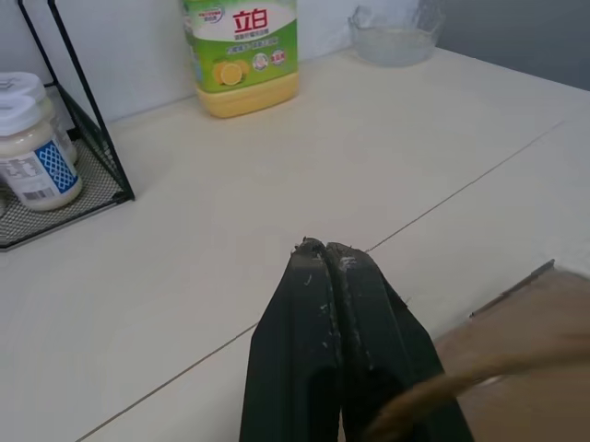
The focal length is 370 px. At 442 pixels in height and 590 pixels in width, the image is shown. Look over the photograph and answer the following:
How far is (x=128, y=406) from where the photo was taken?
0.22 m

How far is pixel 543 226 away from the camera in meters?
0.31

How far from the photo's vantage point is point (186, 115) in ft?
1.62

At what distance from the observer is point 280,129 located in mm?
458

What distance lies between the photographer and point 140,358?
240 millimetres

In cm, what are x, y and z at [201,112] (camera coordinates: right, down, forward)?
(-12.8, -15.1, 49.6)

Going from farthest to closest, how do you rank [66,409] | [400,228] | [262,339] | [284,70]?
1. [284,70]
2. [400,228]
3. [66,409]
4. [262,339]

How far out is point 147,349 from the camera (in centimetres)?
24.5

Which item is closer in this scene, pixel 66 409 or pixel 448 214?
pixel 66 409

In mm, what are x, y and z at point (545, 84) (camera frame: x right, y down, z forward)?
(367, -204, 525)

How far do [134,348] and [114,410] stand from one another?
0.131 ft

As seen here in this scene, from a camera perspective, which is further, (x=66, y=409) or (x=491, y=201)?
(x=491, y=201)

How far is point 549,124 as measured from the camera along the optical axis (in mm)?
437

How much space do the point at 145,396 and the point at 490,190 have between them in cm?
34.0

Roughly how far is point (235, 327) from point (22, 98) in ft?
0.91

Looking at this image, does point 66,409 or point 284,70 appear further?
point 284,70

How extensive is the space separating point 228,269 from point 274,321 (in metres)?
0.23

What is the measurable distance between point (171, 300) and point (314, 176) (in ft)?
0.62

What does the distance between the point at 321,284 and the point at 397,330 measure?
1.6cm

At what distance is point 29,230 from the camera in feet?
1.10

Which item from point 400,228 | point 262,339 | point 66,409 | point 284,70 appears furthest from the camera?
point 284,70

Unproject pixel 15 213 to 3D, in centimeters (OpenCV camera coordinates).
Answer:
(-27.5, -0.9, 35.2)

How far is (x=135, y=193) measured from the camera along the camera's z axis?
37.2 centimetres
